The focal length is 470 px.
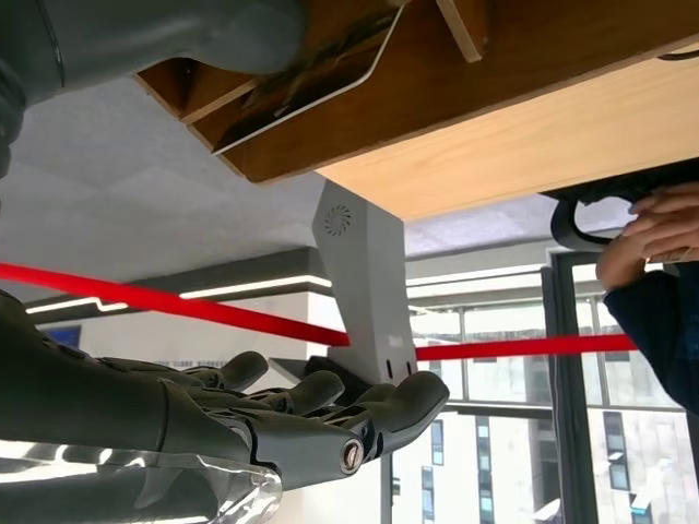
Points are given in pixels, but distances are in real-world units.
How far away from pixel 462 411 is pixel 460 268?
1.283 meters

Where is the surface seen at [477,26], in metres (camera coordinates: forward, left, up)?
(0.133, -0.035, 0.065)

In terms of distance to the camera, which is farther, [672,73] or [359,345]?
[359,345]

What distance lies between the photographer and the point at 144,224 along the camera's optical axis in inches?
120.67

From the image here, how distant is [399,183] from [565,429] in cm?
353.9

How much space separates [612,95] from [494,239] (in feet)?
10.736

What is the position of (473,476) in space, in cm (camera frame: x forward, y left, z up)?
(399.2, -103.1, -180.1)

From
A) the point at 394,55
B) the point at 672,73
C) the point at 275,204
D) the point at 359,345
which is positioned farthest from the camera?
the point at 275,204

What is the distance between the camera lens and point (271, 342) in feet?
12.094

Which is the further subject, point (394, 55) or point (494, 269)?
point (494, 269)

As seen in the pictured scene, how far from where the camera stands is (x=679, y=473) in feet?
10.961

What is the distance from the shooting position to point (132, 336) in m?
4.556

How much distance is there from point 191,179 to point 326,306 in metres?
1.658

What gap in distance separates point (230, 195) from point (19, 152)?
1052 mm

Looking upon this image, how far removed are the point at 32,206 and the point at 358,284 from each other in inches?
97.93

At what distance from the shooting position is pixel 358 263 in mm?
1337

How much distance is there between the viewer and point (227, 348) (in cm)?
389.3

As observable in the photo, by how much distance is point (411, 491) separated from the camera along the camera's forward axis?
4.195m

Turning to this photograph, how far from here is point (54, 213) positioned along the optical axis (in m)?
2.868

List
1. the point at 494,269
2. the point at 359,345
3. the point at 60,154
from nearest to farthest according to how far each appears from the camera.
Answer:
the point at 359,345 < the point at 60,154 < the point at 494,269

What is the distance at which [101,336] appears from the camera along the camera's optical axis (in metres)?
4.844

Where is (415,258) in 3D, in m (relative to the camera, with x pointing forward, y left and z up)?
(4.055, -0.551, 0.031)
